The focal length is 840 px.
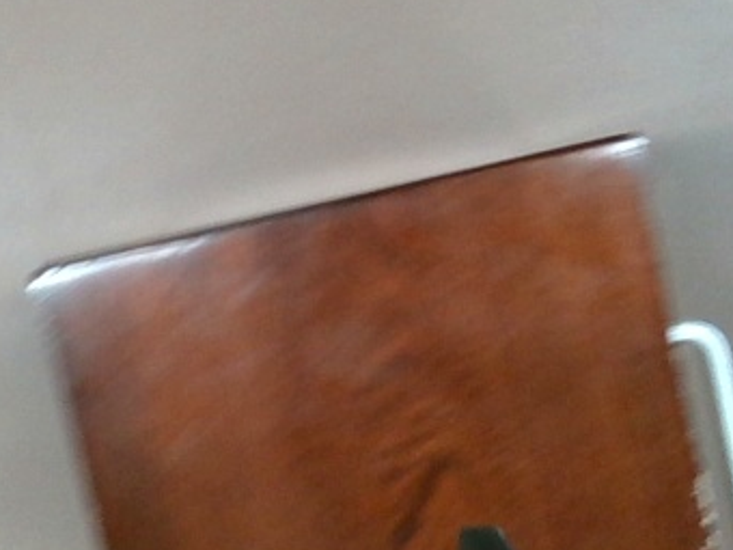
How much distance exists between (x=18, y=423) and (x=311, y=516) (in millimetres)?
317

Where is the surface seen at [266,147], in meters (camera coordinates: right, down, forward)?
(-0.068, -0.085, 0.553)

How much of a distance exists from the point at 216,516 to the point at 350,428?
0.234ft

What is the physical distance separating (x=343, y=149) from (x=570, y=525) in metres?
0.287

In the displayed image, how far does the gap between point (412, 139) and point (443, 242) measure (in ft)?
0.723

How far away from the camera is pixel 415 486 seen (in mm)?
356

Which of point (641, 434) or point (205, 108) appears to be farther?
point (205, 108)

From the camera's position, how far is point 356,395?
1.155ft

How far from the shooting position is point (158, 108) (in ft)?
1.812

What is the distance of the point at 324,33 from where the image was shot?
545 millimetres

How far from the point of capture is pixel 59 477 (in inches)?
22.97

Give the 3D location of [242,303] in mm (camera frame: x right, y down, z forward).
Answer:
(-53, 12, 349)

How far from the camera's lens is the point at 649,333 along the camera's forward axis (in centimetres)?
34.6

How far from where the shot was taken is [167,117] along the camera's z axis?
55.3 cm

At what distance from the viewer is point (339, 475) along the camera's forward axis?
1.168 feet

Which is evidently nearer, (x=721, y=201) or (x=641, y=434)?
(x=641, y=434)

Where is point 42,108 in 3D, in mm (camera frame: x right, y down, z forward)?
(-225, -115, 554)

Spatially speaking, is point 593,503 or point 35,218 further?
point 35,218

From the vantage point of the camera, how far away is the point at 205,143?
21.81 inches

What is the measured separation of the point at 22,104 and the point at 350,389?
13.76 inches

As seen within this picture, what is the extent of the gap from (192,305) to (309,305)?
0.163ft
